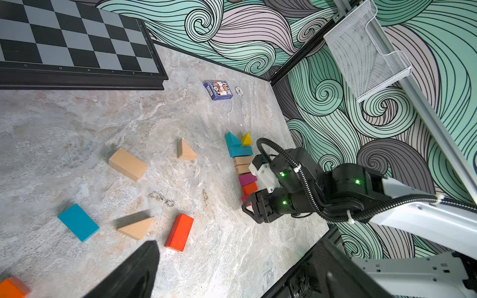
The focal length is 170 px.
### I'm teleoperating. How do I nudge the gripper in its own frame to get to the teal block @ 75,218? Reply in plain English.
The fingertips will meet the teal block @ 75,218 after a gripper-frame move of 0.238 meters to the left, 0.107 meters down and 0.117 meters forward.

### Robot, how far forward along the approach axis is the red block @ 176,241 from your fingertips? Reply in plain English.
Only counting the approach direction, the red block @ 176,241 is forward of the fingertip plane by 0.146 meters.

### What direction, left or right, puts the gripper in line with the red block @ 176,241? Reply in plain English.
Relative to my fingers, the red block @ 176,241 is on my left.

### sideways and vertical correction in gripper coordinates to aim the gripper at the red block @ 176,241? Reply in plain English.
To line the gripper up with the red block @ 176,241 in its own frame, it should move 0.110 meters to the left and 0.193 meters down.

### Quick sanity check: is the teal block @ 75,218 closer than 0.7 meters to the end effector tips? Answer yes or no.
Yes.

